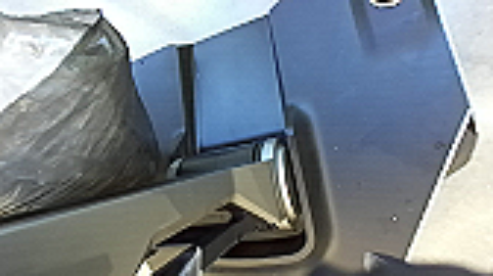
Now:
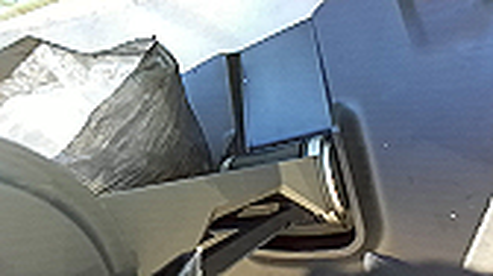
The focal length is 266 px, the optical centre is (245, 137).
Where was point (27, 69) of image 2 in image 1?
out of view
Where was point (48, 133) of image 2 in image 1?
out of view
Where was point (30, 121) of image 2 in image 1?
out of view
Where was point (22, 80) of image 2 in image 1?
out of view
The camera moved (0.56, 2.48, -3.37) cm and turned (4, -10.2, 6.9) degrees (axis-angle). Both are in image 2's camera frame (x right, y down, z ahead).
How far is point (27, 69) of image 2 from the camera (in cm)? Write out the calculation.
In image 1: out of view, so can't triangulate
Depth ~ 30.1 cm
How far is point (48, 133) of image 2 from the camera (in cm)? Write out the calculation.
In image 1: out of view, so can't triangulate
Depth ~ 27.8 cm
